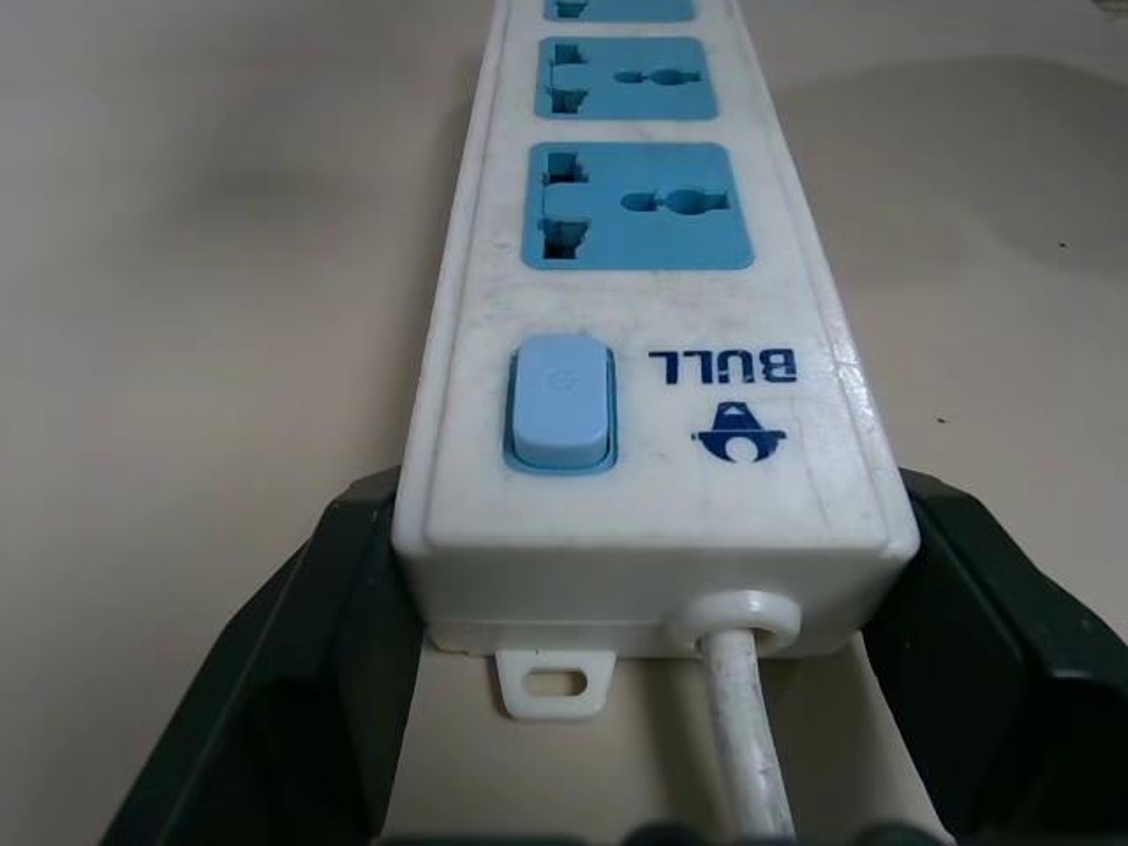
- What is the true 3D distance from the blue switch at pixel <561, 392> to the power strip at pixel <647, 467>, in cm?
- approximately 1.3 centimeters
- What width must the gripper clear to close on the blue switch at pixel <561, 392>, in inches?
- approximately 0.5 inches
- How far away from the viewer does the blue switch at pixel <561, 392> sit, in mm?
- approximately 80 millimeters
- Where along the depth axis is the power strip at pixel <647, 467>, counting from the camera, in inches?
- approximately 3.1 inches
